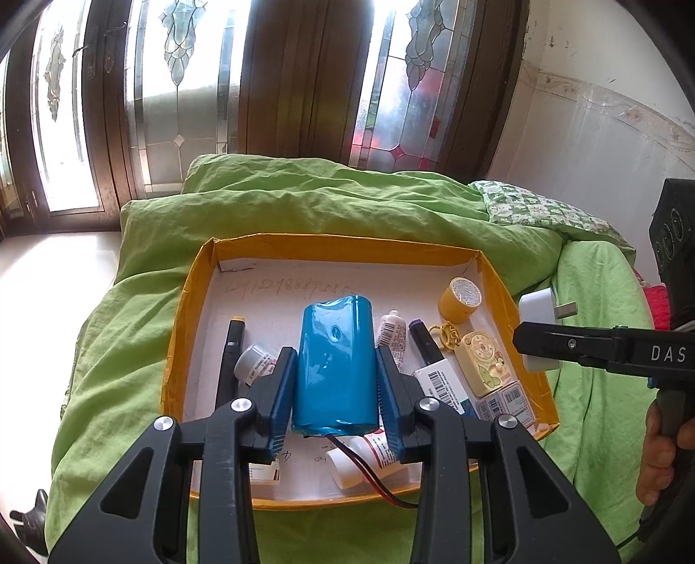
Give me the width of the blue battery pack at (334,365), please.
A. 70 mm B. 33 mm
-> B
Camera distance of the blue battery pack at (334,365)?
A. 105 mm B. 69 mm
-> A
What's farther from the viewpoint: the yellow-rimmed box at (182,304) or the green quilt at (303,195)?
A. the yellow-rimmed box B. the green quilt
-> B
